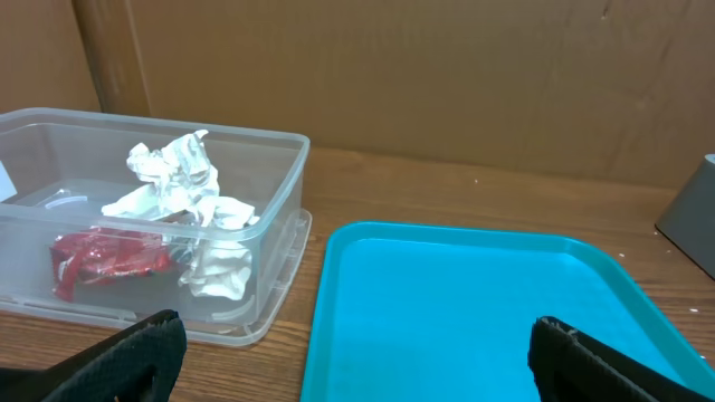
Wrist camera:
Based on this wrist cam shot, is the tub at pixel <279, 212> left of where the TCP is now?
Yes.
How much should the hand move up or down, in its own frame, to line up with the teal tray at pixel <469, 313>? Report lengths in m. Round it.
Down: 0.16 m.
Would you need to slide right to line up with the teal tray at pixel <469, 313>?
Yes.
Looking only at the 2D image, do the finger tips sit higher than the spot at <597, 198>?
No.
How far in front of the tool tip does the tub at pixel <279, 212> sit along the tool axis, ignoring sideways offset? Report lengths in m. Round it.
0.17 m.
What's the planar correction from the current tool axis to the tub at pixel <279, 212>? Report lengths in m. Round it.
Left: 0.06 m, then down: 0.05 m.
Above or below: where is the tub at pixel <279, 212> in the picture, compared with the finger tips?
Above.
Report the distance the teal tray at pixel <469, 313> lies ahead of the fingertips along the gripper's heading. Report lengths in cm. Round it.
18 cm.
